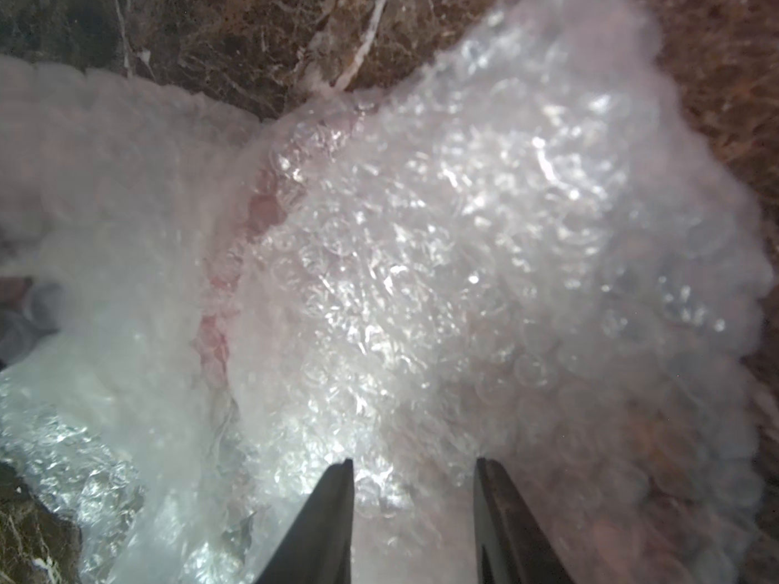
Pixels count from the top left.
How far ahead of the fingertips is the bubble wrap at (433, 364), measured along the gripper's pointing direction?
~1.2 in.

